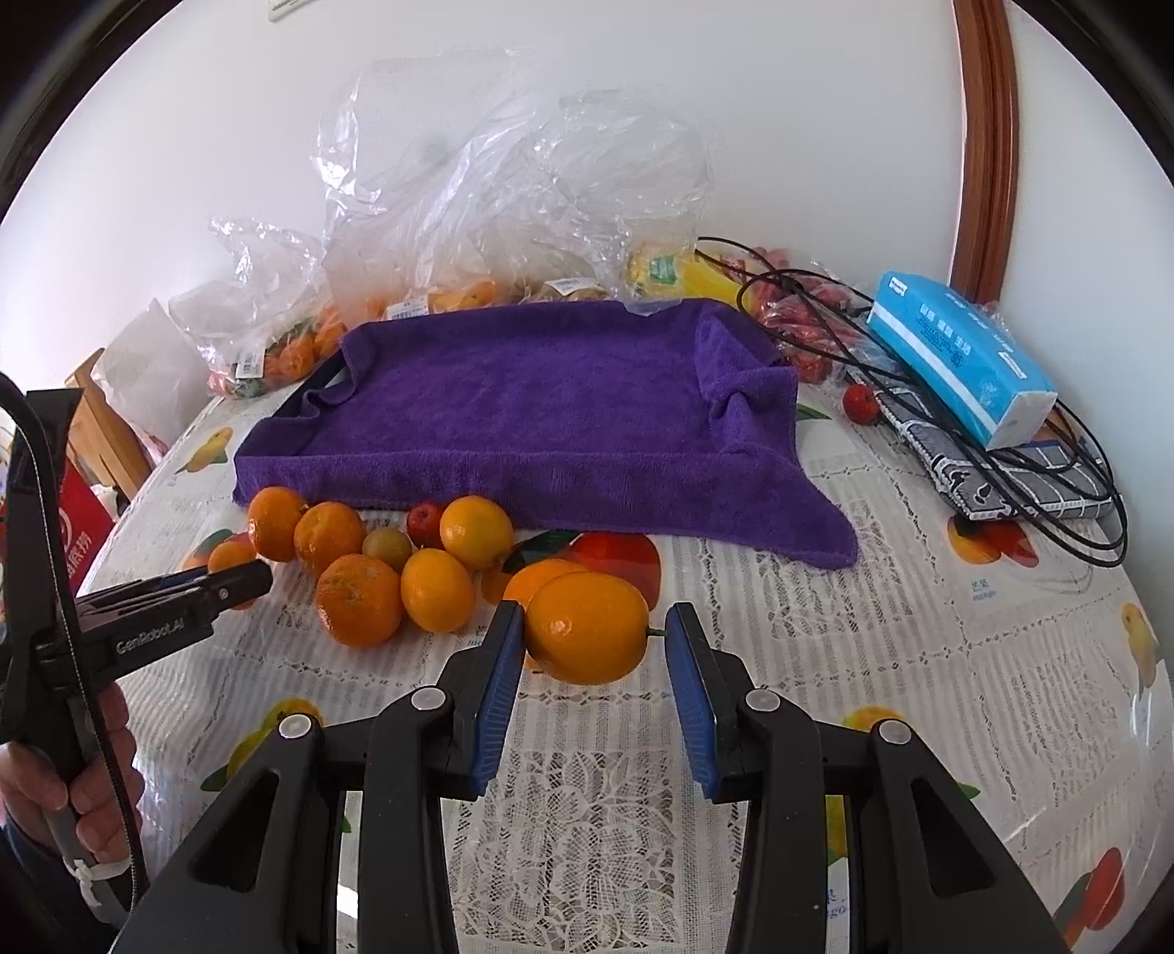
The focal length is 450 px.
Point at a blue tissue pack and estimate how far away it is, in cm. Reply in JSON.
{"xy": [962, 360], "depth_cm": 22.4}
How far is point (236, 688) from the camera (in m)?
0.159
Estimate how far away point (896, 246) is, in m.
0.398
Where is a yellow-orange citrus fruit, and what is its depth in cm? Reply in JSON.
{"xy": [588, 635], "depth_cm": 10.2}
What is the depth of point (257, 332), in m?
0.335
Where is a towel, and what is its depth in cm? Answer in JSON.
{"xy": [544, 412], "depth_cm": 29.4}
